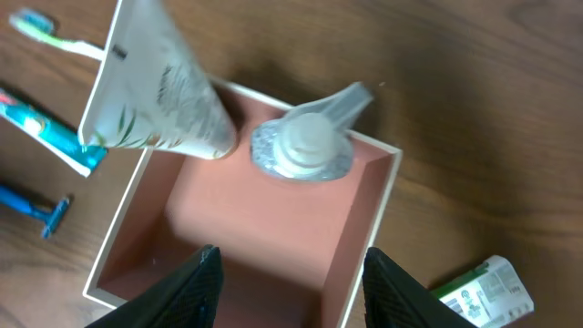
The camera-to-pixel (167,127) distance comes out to 6.4 in.
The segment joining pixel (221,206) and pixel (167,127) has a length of 6.6 in.
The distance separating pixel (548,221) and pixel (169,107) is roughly 16.0 in.
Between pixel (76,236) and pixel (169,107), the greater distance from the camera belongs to pixel (76,236).
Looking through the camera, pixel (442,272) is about 12.5 in away.
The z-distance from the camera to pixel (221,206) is 12.4 in.
